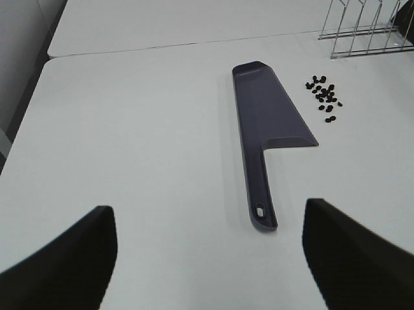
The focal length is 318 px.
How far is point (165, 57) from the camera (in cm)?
60.6
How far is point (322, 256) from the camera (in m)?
0.104
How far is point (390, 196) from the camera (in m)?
0.396
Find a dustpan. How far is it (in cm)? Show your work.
Pixel: (268, 122)
Endpoints: (241, 149), (315, 139)
Span in pixels = sqrt((315 - 241)^2 + (149 - 139)^2) = 75 px
Physical span: about 10.7 cm
Depth = focal length * physical span / span in pixels = 318 * 10.7 / 75 = 45.4 cm
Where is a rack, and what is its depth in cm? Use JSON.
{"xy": [369, 29], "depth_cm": 64.0}
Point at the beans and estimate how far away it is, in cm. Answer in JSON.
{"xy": [323, 97], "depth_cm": 51.7}
